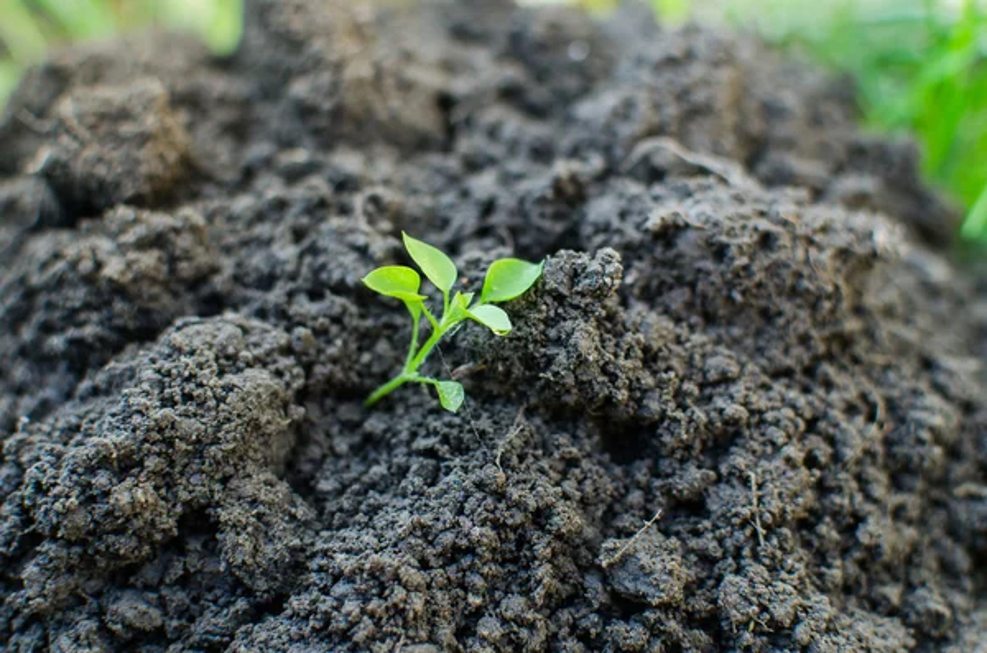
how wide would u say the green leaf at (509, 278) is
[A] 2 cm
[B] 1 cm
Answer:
B
